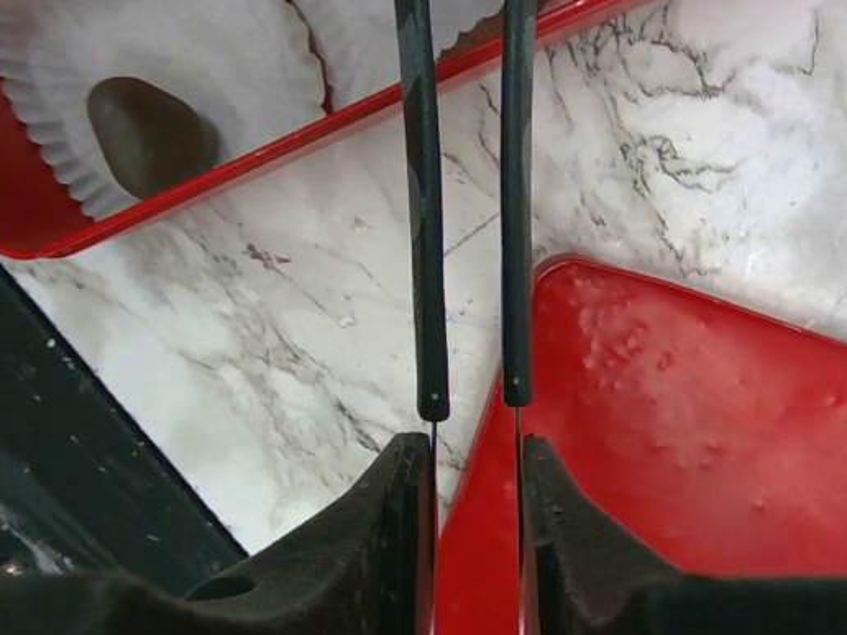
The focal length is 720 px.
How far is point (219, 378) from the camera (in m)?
0.24
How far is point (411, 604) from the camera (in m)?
0.10
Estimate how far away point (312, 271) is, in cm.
23.2
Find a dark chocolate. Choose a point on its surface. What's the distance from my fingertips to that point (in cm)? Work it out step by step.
Where the fingertips would meet: at (477, 449), depth: about 14.9 cm
Dark chocolate: at (143, 130), depth: about 19.3 cm
Ahead = object depth - fingertip depth = 19.3 - 14.9 = 4.4 cm
Right of the fingertips: about -9.3 cm
Down from the fingertips: about -8.1 cm
Straight-line distance = sqrt(ahead^2 + right^2 + down^2) = sqrt(4.4^2 + (-9.3)^2 + (-8.1)^2) = 13.1 cm
